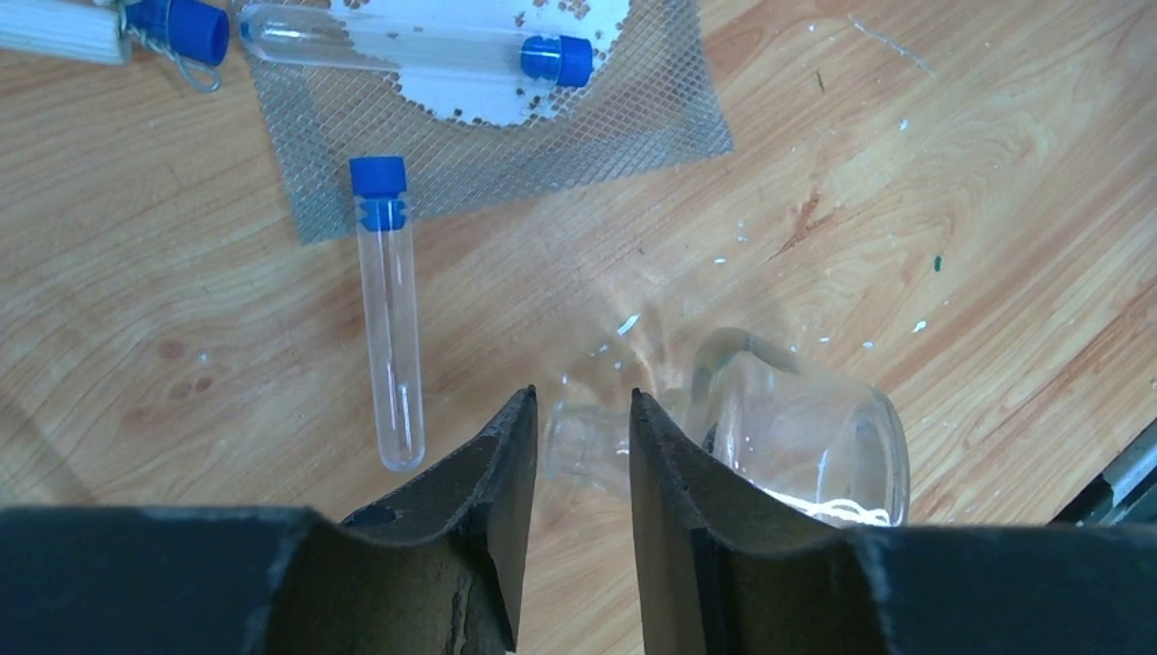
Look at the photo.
If we moved the tiny blue-capped tube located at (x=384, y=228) instead of the camera, which way sideways would it need to go to be horizontally centred in the photo? Answer: right
How should the blue cap located at (x=555, y=57) be displaced, using the camera's left/right, up/down and forward/back directions, so that it sits where the tiny blue-capped tube located at (x=384, y=228) is? Use mm. Positive means right and up and forward. Answer: [-42, -48, -12]
